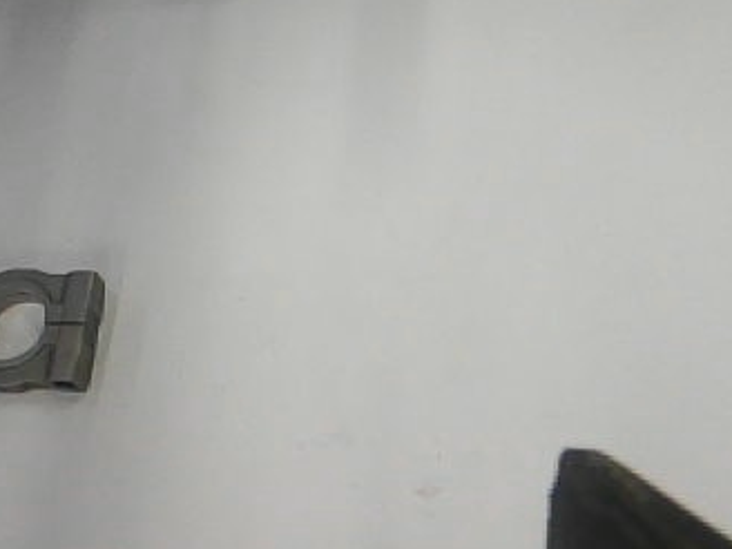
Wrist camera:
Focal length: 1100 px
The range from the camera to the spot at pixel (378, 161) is 36cm.
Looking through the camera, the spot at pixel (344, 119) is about 37cm away.
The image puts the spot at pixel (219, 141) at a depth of 37cm.
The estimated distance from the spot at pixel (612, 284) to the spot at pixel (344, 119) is 10cm.
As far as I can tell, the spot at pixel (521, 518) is 31cm from the camera.
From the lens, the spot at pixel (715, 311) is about 33cm away.
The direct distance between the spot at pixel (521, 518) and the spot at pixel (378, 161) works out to 12cm.
